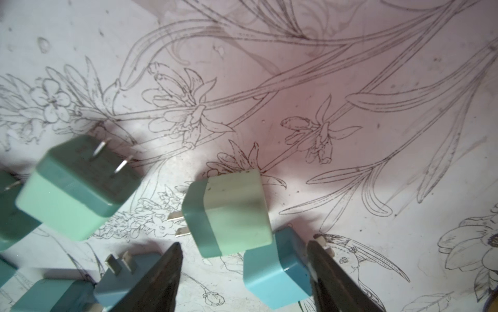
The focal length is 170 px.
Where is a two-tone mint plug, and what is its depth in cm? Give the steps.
Pixel: (223, 212)
Endpoints: (186, 223), (266, 206)
Size in the image = √((266 − 186)² + (223 − 206)²) = 82 px
Actual size ≈ 4.5 cm
Depth = focal length × actual size / size in the image = 170 × 4.5 / 82 = 9.3 cm
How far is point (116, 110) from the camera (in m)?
0.100
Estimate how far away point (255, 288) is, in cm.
12.2
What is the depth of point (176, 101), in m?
0.098
